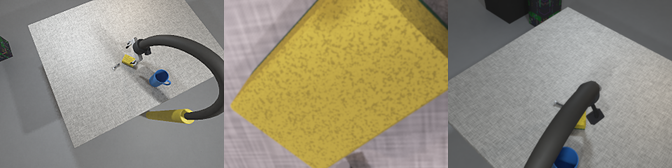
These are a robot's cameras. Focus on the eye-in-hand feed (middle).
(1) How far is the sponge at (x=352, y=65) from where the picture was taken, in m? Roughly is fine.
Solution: ~0.12 metres.
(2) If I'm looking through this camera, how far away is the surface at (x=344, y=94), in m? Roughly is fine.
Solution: ~0.13 metres.
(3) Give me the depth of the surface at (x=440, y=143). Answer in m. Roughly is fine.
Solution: ~0.18 metres.
